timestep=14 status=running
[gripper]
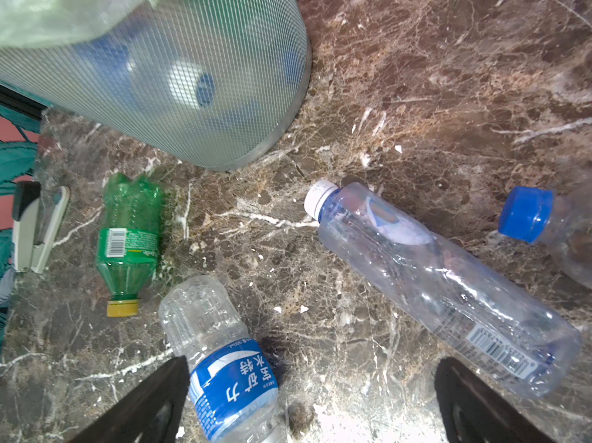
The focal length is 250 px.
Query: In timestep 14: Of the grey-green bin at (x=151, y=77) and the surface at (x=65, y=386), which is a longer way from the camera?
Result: I'd go with the surface at (x=65, y=386).
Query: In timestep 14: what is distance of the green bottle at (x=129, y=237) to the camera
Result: Roughly 301 millimeters from the viewpoint.
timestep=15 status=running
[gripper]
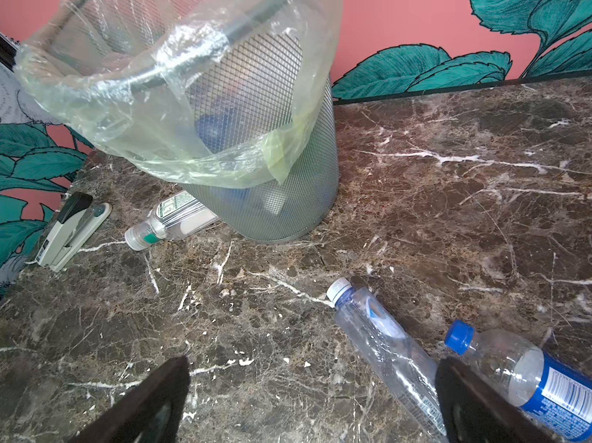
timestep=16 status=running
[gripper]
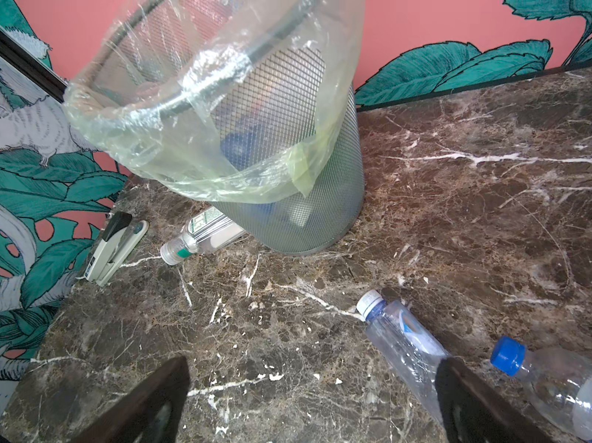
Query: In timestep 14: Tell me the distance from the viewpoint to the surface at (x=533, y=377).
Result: Roughly 116 millimeters.
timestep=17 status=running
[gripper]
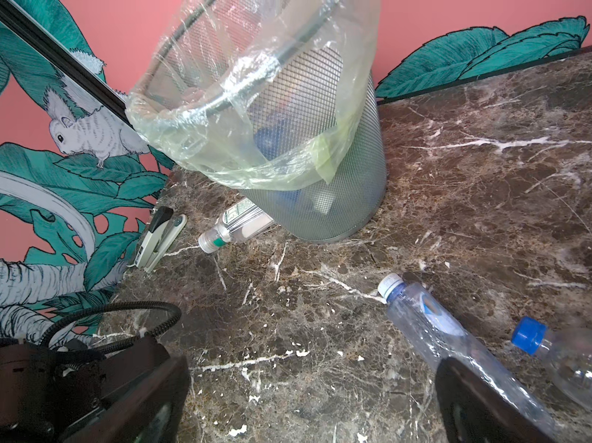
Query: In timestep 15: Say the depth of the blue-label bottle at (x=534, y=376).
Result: It's roughly 203 millimeters from the lens.
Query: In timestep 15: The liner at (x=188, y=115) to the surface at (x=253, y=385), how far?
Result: roughly 306 millimeters
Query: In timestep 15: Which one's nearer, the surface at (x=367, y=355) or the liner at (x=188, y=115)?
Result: The liner at (x=188, y=115) is closer to the camera.
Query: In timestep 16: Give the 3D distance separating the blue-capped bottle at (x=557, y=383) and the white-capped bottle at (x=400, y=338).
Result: Around 125 millimeters, point to point.
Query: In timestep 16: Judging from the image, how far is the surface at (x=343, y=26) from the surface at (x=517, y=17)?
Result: 412 millimeters or so.
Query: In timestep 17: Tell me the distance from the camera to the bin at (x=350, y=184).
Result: It's roughly 317 millimeters from the lens.
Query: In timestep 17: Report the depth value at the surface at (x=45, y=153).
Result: Around 606 millimeters.
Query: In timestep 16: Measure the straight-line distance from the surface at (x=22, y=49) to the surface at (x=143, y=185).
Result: roughly 331 millimeters
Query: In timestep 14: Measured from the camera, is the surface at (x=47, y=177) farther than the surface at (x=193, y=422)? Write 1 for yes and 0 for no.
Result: 1
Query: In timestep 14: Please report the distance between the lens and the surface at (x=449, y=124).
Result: Close to 206 millimeters.
